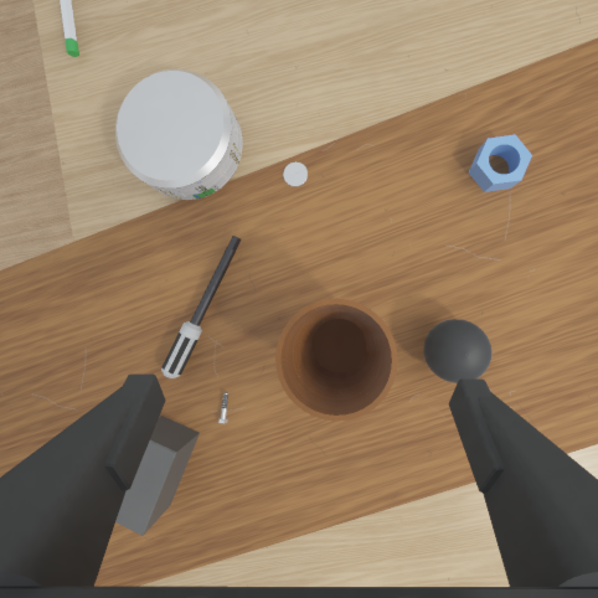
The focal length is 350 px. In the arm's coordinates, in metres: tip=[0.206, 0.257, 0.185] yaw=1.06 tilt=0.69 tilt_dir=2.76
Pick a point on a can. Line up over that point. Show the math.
Can: pixel (179, 134)
Going straight down, the gripper lands at: (330, 344)
Gap right in the picture: about -0.106 m
Gap up in the picture: about 0.144 m
Picture right, in the arm's axes = (cos(yaw), sin(yaw)) = (cos(1.06), sin(1.06)) = (0.489, 0.872)
Picture up, in the arm's axes = (-sin(yaw), cos(yaw)) = (-0.872, 0.489)
Move = gap right * picture right + gap up * picture up = -0.106 * (0.489, 0.872) + 0.144 * (-0.872, 0.489) = (-0.177, -0.022) m
Goal = tip + move = (0.206, 0.257) + (-0.177, -0.022) = (0.029, 0.235) m
Distance to move = sqrt((-0.177)^2 + (-0.022)^2) = 0.178 m
Already lined up (within 0.02 m)? 0.178 >= 0.02, so no
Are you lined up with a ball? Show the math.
Ball: pixel (457, 350)
Going straight down, the gripper lands at: (330, 344)
Gap right in the picture: about 0.080 m
Gap up in the picture: about 0.002 m
Picture right, in the arm's axes = (cos(yaw), sin(yaw)) = (cos(1.06), sin(1.06)) = (0.489, 0.872)
Picture up, in the arm's axes = (-sin(yaw), cos(yaw)) = (-0.872, 0.489)
Move = gap right * picture right + gap up * picture up = 0.080 * (0.489, 0.872) + 0.002 * (-0.872, 0.489) = (0.037, 0.071) m
Goal = tip + move = (0.206, 0.257) + (0.037, 0.071) = (0.243, 0.328) m
Distance to move = sqrt(0.037^2 + 0.071^2) = 0.080 m
Lined up (within 0.02 m)? 0.080 >= 0.02, so no
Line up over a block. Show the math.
Block: pixel (158, 475)
Going straight down, the gripper lands at: (330, 344)
Gap right in the picture: about -0.111 m
Gap up in the picture: about -0.088 m
Picture right, in the arm's axes = (cos(yaw), sin(yaw)) = (cos(1.06), sin(1.06)) = (0.489, 0.872)
Picture up, in the arm's axes = (-sin(yaw), cos(yaw)) = (-0.872, 0.489)
Move = gap right * picture right + gap up * picture up = -0.111 * (0.489, 0.872) + (-0.088) * (-0.872, 0.489) = (0.022, -0.140) m
Goal = tip + move = (0.206, 0.257) + (0.022, -0.140) = (0.228, 0.117) m
Distance to move = sqrt(0.022^2 + (-0.140)^2) = 0.142 m
Already lined up (within 0.02 m)? 0.142 >= 0.02, so no
